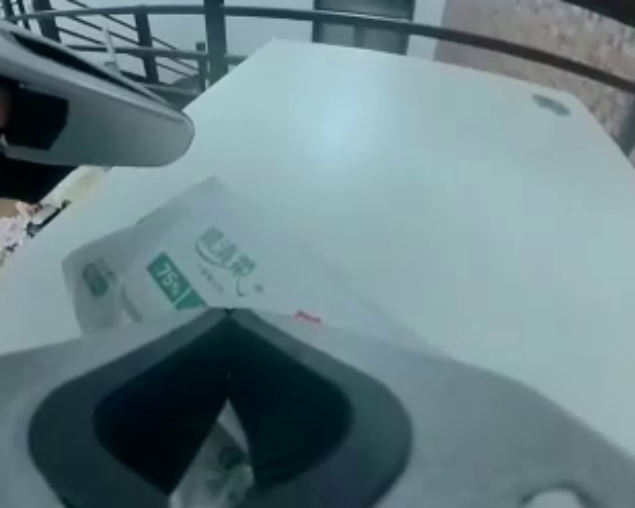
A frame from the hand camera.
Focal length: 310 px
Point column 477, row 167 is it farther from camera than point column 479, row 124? No
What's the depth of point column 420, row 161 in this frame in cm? That's 30.8 centimeters.
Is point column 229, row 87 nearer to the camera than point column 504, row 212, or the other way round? Point column 504, row 212 is closer to the camera.
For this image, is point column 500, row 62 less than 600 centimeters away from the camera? Yes
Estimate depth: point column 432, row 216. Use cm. The camera is 26.5 centimeters from point column 432, row 216.
